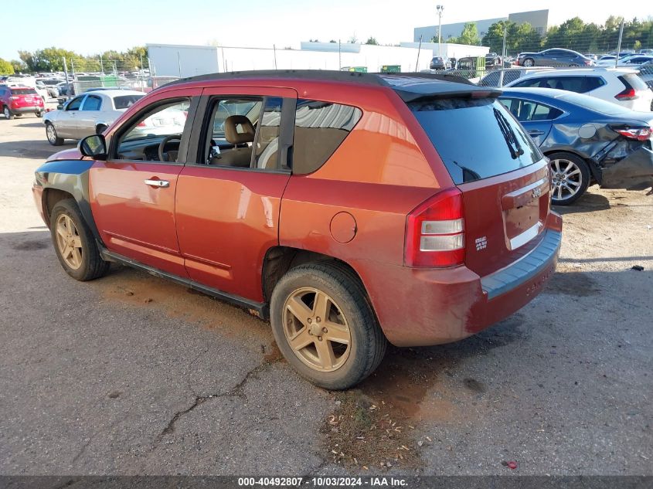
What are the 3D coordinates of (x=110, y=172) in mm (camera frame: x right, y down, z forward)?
(-1800, -598, 4293)

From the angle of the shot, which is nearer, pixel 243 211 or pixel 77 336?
pixel 243 211

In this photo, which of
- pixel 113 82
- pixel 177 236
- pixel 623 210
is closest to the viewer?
pixel 177 236

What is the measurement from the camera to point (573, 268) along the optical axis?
516 centimetres

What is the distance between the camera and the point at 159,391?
10.6 ft

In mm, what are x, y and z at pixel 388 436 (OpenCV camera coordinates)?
(333, 1036, 2779)

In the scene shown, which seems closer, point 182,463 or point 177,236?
point 182,463

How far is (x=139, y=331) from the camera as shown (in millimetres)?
4043

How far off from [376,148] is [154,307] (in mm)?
2624

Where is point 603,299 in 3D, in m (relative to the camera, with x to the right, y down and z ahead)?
(2.40, 0.48, 4.47)

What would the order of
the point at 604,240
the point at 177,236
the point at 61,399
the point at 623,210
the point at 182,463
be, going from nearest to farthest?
1. the point at 182,463
2. the point at 61,399
3. the point at 177,236
4. the point at 604,240
5. the point at 623,210

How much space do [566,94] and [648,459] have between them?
250 inches

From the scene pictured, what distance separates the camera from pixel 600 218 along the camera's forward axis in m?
6.87

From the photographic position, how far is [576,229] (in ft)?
21.0

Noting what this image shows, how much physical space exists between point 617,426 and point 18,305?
15.4ft

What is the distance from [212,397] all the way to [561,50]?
38910 mm

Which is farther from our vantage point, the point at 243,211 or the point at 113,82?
the point at 113,82

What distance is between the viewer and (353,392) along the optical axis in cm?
317

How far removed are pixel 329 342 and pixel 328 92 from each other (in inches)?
59.7

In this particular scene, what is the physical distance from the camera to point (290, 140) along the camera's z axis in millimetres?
3172

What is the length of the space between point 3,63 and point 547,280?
81941 mm

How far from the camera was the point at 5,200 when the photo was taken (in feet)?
28.3

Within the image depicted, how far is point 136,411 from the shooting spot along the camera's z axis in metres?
3.03
